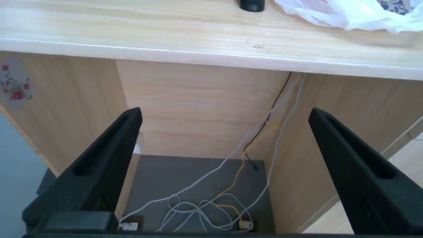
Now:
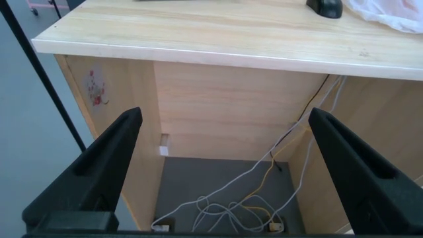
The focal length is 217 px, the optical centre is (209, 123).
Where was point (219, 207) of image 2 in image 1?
[189, 205]
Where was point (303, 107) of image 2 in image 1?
[270, 105]
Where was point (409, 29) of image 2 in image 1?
[324, 22]
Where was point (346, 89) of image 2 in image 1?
[308, 86]
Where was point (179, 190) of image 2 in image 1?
[150, 187]
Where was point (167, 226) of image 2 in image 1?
[136, 223]
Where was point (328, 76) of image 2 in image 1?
[290, 74]
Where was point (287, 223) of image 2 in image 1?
[258, 221]
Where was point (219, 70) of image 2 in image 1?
[180, 67]
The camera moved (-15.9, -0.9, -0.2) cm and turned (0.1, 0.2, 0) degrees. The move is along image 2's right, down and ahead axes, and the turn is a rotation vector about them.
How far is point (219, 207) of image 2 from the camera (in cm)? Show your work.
In image 1: (189, 205)
Lens distortion: small
With the camera's turn undone = (189, 205) rotated by (-0.1, -0.2, 0) degrees = (188, 205)
Disparity in x = 188 − 219 = -31 px
Pixels from centre = 188 − 209 = -21 px
Depth = (focal length × move right − pixels from centre × move ahead) / disparity = (217 × (-15.9) − (-21) × (-0.2)) / (-31) = (-3450.3 − 4.2) / (-31) = -3454.5 / (-31) = 111.4 cm
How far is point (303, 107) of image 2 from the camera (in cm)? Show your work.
In image 1: (270, 105)
Lens distortion: small
With the camera's turn undone = (270, 105) rotated by (-0.1, -0.2, 0) degrees = (269, 105)
Disparity in x = 269 − 303 = -34 px
Pixels from centre = 269 − 209 = 60 px
Depth = (focal length × move right − pixels from centre × move ahead) / disparity = (217 × (-15.9) − 60 × (-0.2)) / (-34) = (-3450.3 − (-12)) / (-34) = -3438.3 / (-34) = 101.1 cm
